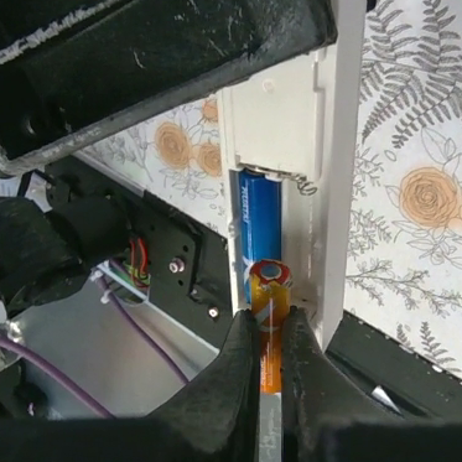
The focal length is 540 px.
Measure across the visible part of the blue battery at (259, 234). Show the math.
Actual span ≈ 1.1 cm
Opposite edges: (242, 235), (281, 234)
Apparent span = sqrt((281 - 242)^2 + (235 - 234)^2) = 39 px
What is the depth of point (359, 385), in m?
0.43
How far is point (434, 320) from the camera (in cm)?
37.2
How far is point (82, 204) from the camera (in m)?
0.48
